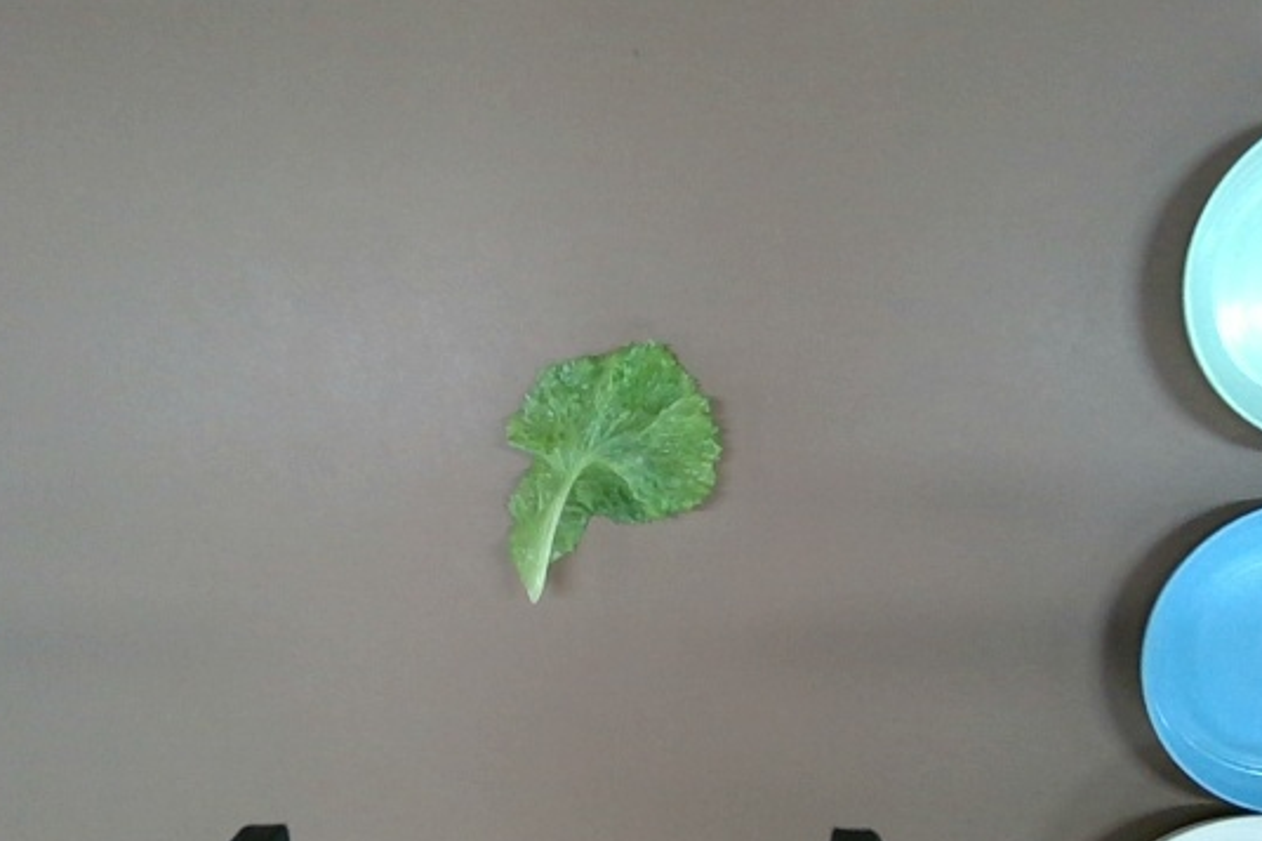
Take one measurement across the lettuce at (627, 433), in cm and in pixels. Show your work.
Real size: about 14.0 cm
Opposite edges: (509, 504), (700, 391)
Size in the image = sqrt((700 - 509)^2 + (504 - 391)^2) = 222 px
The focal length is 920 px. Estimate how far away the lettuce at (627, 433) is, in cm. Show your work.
Depth = focal length * real size / size in the image = 920 * 14.0 / 222 = 58.0 cm
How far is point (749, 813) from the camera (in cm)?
60.6
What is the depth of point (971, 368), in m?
0.561
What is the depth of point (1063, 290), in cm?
55.2
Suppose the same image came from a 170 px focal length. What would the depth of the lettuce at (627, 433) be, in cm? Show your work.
Depth = focal length * real size / size in the image = 170 * 14.0 / 222 = 10.7 cm
